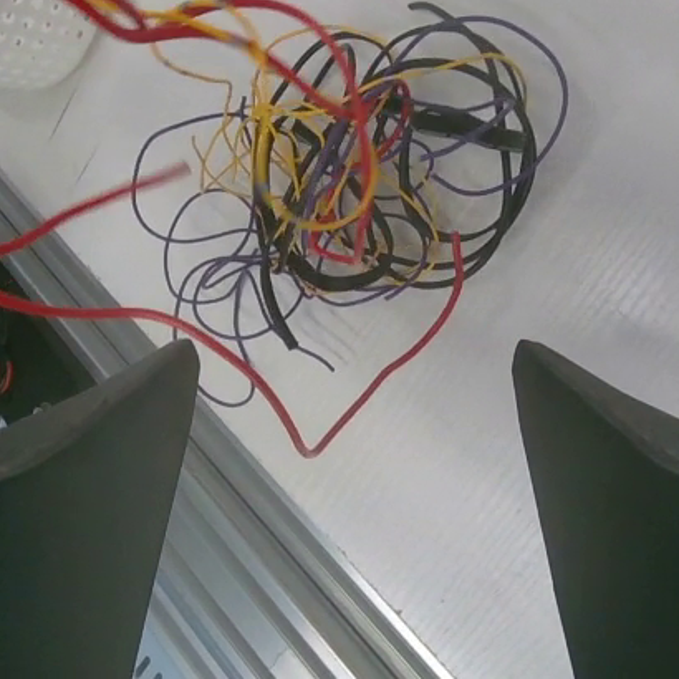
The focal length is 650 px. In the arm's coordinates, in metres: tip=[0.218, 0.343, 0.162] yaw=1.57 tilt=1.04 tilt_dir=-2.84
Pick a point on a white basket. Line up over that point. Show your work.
White basket: pixel (14, 40)
Going straight down, the gripper lands at: (512, 355)
Gap right in the picture ≈ -0.256 m
Gap up in the picture ≈ 0.175 m
Picture right, in the arm's axes = (cos(yaw), sin(yaw)) = (cos(1.57), sin(1.57)) = (0.001, 1.000)
Picture up, in the arm's axes = (-sin(yaw), cos(yaw)) = (-1.000, 0.001)
Move = gap right × picture right + gap up × picture up = -0.256 × (0.001, 1.000) + 0.175 × (-1.000, 0.001) = (-0.175, -0.256) m
New position = tip + move = (0.218, 0.343) + (-0.175, -0.256) = (0.043, 0.087) m
Length of the move = √((-0.175)² + (-0.256)²) = 0.310 m
Lined up before moving (within 0.02 m)? 0.310 ≥ 0.02, so no
